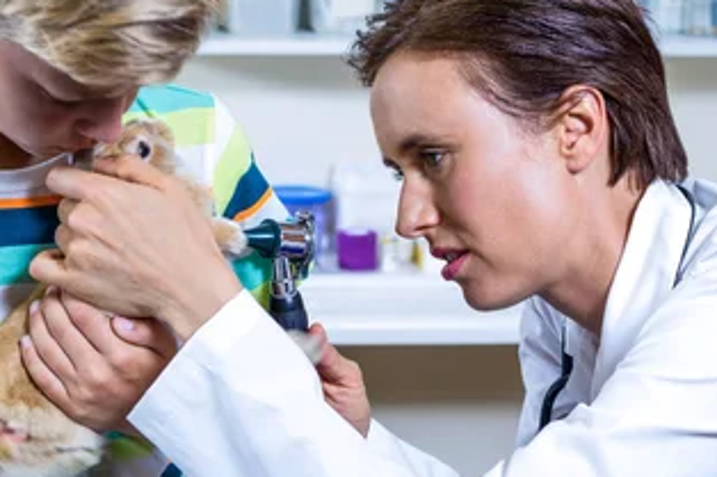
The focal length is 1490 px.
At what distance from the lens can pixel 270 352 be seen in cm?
124

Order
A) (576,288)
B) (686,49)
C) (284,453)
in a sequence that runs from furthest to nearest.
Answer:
(686,49) → (576,288) → (284,453)

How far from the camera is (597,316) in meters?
1.50

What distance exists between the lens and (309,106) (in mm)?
2925

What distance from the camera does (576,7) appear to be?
1394 millimetres

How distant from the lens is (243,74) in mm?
2878

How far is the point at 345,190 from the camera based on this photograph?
2800mm

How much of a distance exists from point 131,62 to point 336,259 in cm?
167

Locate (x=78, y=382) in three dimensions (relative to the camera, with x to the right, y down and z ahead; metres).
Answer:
(-0.24, 0.12, 1.27)

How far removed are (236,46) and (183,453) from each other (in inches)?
57.7

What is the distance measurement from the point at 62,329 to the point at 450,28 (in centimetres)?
45

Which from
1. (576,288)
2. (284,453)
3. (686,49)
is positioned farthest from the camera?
(686,49)

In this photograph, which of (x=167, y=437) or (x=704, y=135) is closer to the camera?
(x=167, y=437)

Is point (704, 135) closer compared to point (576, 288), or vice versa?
point (576, 288)

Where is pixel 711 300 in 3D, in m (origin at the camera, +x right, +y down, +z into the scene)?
(0.30, 0.05, 1.28)

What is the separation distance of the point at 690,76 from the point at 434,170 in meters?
1.75

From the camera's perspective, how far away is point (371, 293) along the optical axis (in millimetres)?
2655

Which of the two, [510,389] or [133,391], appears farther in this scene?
[510,389]

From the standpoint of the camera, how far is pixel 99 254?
1235 mm

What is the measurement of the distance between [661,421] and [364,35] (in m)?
0.50

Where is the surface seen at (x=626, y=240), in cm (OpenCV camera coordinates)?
(26, 0, 144)

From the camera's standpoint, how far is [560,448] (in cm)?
126

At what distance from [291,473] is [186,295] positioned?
17 cm
